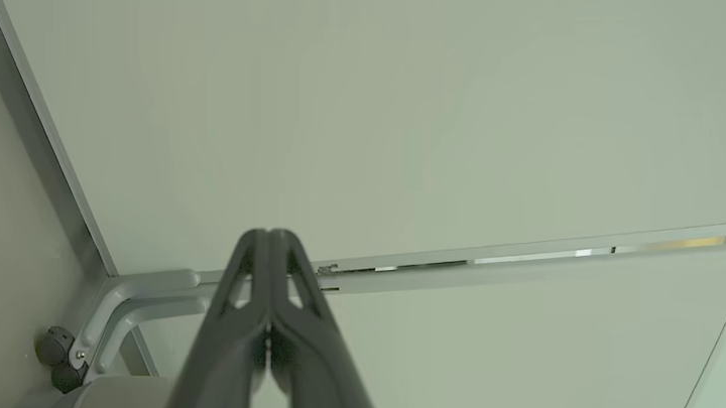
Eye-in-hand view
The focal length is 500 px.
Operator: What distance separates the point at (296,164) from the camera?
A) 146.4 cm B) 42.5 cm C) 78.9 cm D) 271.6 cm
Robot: C
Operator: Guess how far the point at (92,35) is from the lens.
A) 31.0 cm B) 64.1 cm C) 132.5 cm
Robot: B
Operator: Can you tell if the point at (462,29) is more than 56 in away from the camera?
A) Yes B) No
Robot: B
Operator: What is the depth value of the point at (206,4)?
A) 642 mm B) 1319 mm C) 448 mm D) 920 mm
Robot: A
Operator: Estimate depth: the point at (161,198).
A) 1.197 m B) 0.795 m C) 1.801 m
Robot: B
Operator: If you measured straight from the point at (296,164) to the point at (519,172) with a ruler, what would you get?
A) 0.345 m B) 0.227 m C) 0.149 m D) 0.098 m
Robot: A
